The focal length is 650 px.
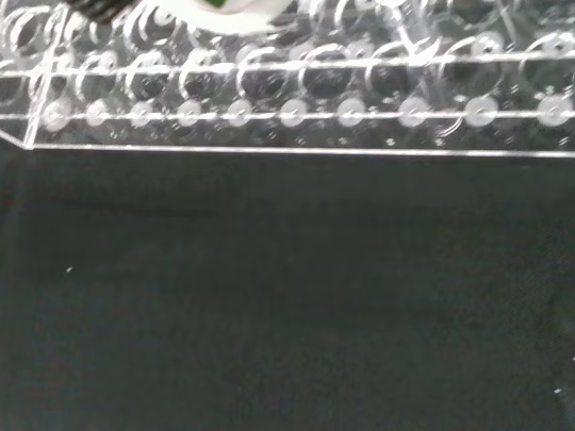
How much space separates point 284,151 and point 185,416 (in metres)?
0.11

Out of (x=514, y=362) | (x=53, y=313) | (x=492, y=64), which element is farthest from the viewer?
(x=53, y=313)

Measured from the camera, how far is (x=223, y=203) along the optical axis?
0.852 ft

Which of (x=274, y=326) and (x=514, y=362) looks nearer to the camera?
(x=514, y=362)

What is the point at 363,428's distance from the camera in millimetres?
217

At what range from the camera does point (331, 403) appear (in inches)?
8.76

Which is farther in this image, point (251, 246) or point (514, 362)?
point (251, 246)

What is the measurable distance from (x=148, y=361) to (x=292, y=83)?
122 mm

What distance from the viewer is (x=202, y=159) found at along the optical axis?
0.27 m

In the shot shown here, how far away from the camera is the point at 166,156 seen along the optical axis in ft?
0.91

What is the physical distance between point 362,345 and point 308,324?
2.1cm

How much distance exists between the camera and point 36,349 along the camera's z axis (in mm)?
271

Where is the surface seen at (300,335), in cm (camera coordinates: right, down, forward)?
(0.5, 4.3, 23.3)

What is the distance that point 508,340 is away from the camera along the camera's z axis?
0.21 meters

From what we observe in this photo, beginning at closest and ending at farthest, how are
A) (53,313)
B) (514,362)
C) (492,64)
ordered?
(514,362)
(492,64)
(53,313)

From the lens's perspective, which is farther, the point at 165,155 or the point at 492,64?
the point at 165,155

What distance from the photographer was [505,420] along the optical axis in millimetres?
202

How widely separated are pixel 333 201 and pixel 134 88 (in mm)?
105

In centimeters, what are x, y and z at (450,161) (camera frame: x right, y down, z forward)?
(5.9, -1.9, 23.2)

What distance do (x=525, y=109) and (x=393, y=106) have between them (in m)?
0.05

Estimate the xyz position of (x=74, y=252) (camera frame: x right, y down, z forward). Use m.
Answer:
(-0.090, 0.016, 0.279)

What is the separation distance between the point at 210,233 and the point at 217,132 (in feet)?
0.14

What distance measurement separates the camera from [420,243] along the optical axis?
0.23 metres
